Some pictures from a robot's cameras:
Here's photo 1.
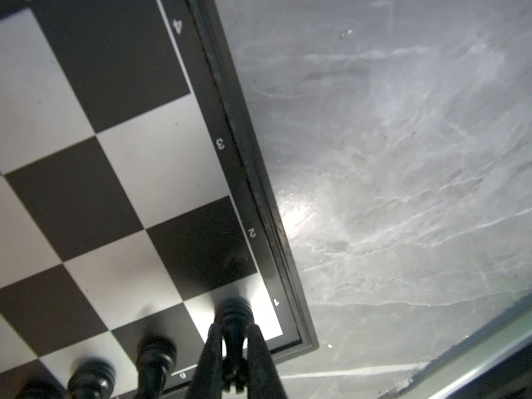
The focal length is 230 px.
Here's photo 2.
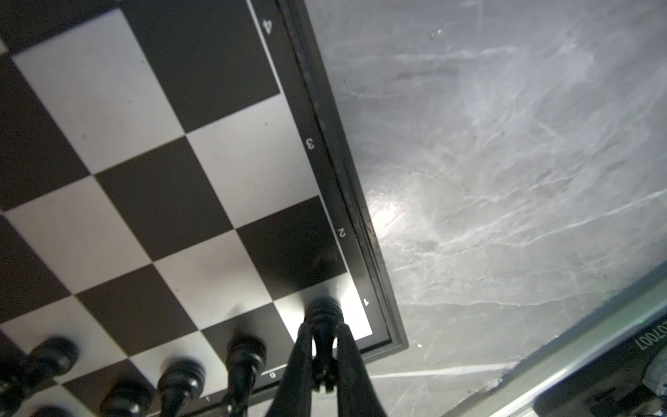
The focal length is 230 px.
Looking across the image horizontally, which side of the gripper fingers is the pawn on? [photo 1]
left
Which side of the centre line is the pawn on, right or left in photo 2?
left
